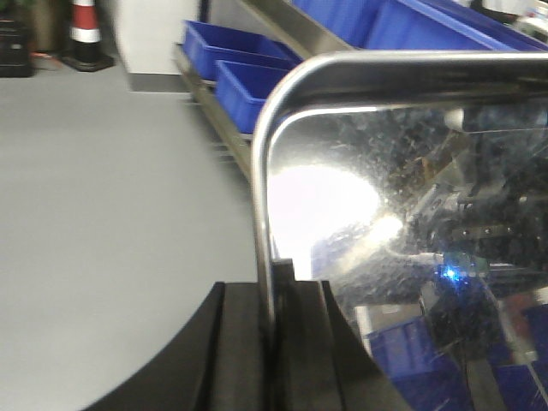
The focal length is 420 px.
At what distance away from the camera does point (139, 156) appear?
6.132 ft

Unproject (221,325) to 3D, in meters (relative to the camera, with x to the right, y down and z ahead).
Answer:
(-0.011, 0.035, 0.107)

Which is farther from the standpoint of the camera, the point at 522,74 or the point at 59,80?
the point at 59,80

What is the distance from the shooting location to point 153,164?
1.837 m

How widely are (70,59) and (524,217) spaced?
2.622 m

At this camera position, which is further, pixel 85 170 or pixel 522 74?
pixel 85 170

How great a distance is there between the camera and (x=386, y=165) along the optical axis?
215 mm

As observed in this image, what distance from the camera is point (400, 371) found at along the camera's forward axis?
8.56 inches

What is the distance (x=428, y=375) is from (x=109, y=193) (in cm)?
158.3

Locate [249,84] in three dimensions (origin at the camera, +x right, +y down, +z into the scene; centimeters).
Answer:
(-6.3, -43.9, 181.1)

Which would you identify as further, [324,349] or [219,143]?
[219,143]

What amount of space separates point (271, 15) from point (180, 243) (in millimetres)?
820

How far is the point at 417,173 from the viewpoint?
8.60 inches

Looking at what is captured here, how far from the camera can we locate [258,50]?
7.257 feet

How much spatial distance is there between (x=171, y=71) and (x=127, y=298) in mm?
1458

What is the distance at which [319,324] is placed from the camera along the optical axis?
105 mm

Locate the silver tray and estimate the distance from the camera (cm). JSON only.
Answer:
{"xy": [385, 214], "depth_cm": 21.3}

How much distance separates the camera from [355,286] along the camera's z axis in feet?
0.660
